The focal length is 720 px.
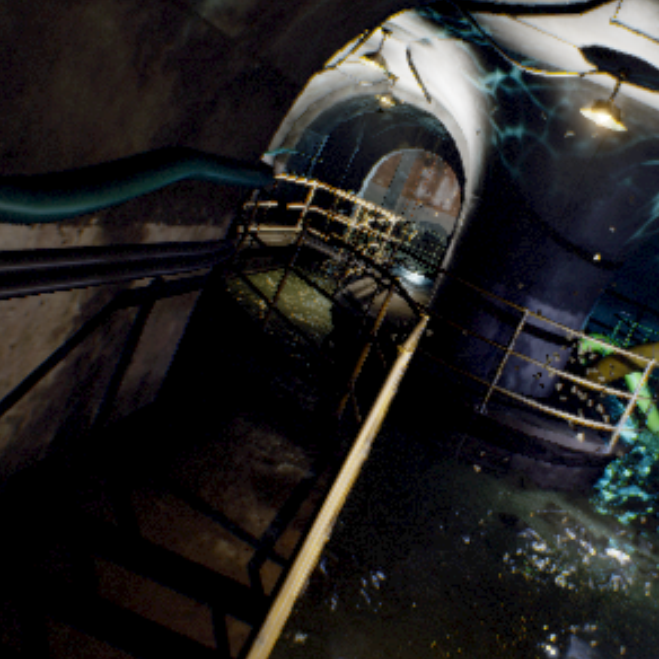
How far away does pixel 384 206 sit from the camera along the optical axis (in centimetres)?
3700

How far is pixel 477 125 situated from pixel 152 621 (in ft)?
26.2

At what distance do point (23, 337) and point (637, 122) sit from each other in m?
6.81

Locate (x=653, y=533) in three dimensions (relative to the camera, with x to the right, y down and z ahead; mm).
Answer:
(4109, 2579, 8669)

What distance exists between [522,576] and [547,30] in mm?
5116

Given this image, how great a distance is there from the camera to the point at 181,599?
3.53 metres

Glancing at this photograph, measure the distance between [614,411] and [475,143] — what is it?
4.91 meters

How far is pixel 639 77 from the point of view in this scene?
619cm

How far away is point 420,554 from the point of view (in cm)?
655

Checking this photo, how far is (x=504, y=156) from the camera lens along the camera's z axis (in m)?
9.19

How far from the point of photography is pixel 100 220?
3283 mm

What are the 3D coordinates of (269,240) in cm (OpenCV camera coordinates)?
(-100, -169, 1377)

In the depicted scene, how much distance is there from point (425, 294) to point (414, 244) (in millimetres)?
21622

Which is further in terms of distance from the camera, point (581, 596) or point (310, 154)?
point (310, 154)

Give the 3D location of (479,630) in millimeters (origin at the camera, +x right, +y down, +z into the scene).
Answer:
(1222, 2373, 5701)

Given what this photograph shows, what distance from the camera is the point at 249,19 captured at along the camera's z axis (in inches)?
131

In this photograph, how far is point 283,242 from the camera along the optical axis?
1457cm

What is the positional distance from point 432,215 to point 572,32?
104 ft

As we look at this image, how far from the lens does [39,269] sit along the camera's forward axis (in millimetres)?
2895
